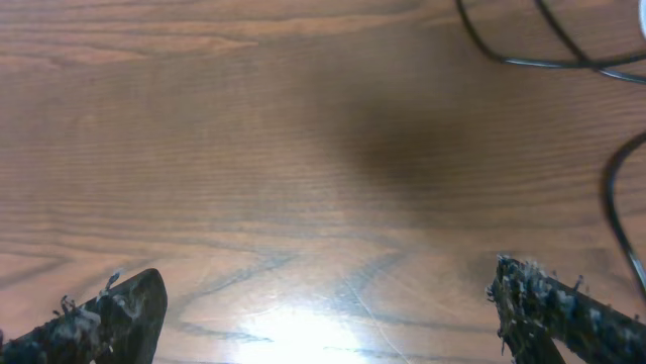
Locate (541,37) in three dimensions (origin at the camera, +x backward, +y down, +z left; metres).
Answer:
(-0.249, -0.109, -0.170)

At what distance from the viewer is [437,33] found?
0.856 feet

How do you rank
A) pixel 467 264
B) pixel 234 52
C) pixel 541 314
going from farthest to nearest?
pixel 234 52
pixel 467 264
pixel 541 314

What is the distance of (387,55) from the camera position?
0.26 m

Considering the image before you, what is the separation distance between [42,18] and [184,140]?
8.09 inches

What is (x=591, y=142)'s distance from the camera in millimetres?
232

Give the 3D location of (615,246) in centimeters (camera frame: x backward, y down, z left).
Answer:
(-21.9, 4.4, -20.0)

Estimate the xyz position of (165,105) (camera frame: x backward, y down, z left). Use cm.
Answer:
(-28.5, -6.5, 13.5)

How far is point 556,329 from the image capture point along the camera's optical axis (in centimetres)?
7.0

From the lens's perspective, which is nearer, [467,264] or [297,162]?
[467,264]

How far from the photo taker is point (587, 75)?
0.24 m

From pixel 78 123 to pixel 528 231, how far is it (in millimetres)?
381

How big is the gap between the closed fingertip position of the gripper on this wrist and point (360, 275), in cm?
15.2

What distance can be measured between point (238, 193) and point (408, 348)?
0.555 feet

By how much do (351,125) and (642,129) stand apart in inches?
8.04

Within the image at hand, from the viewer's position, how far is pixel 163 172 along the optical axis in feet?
0.90

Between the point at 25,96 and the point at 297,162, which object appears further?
the point at 25,96

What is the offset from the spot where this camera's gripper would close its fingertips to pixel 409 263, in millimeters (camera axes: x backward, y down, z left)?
(-141, 25, -65)

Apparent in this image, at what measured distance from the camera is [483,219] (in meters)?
0.23

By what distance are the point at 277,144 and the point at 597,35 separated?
256 millimetres

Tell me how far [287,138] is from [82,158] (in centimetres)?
18.6

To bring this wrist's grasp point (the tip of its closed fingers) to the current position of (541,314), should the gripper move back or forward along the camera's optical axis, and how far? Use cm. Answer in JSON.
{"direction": "back", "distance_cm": 2.1}

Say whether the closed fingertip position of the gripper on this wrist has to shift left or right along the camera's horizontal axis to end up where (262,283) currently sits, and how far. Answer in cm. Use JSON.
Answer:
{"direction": "left", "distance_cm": 4.3}

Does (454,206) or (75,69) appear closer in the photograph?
(454,206)

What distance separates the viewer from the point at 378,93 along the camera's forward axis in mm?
260

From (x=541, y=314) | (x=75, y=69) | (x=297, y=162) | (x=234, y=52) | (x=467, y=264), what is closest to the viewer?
(x=541, y=314)

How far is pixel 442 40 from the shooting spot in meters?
0.26
